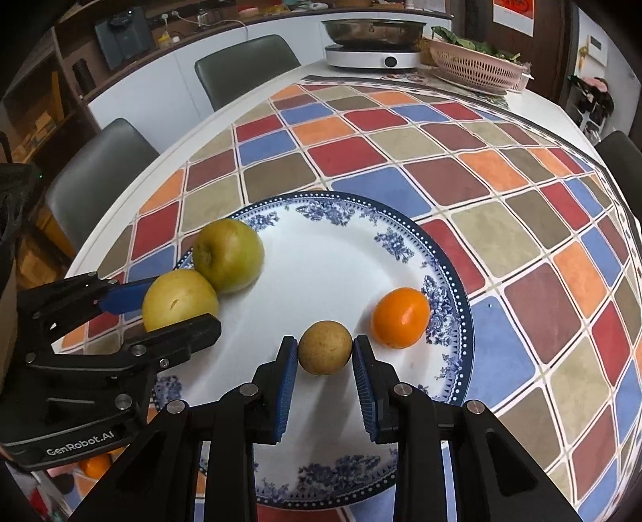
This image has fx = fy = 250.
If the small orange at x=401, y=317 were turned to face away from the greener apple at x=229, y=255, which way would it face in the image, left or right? right
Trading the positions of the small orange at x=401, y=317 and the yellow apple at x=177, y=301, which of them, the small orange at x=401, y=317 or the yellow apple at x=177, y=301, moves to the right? the yellow apple
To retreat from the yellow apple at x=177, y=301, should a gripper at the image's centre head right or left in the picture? right
